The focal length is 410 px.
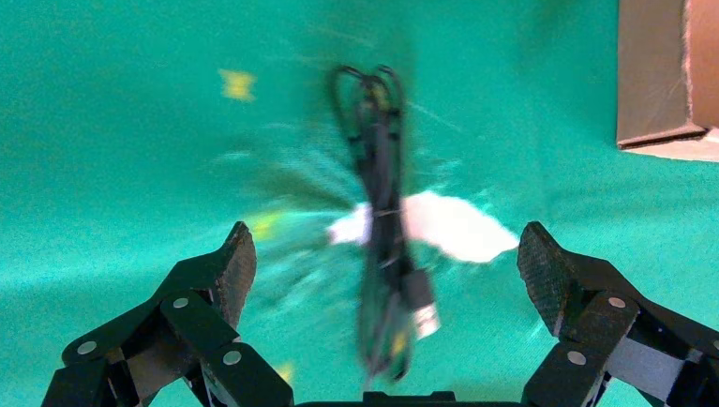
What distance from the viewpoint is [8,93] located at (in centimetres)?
16.2

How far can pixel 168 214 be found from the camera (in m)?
0.174

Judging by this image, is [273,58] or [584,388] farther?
[273,58]

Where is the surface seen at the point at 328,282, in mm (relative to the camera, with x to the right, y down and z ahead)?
(-14, 37, 189)

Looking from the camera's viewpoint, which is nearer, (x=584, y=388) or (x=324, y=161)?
(x=584, y=388)

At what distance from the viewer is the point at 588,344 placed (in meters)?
0.083

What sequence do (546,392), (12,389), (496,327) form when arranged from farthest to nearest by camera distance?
(496,327)
(12,389)
(546,392)

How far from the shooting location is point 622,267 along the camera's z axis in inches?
9.07

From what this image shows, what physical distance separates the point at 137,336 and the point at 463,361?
0.160 meters

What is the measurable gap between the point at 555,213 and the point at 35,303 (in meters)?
0.245

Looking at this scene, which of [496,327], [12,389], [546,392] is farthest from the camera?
[496,327]

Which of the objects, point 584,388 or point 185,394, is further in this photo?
point 185,394

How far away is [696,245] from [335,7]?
251 millimetres

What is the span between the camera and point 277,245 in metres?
0.184

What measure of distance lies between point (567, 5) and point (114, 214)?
254 millimetres

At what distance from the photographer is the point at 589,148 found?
22.8 cm

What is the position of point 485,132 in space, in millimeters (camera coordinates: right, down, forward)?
(65, -37, 212)

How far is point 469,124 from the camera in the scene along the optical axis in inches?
8.27

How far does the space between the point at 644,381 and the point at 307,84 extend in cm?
16.4

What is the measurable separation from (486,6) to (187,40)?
0.150 metres

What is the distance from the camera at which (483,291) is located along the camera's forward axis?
20.8 cm

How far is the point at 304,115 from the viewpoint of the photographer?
19.0 centimetres

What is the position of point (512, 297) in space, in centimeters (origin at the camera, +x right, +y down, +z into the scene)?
(7.9, 4.9, 21.2)
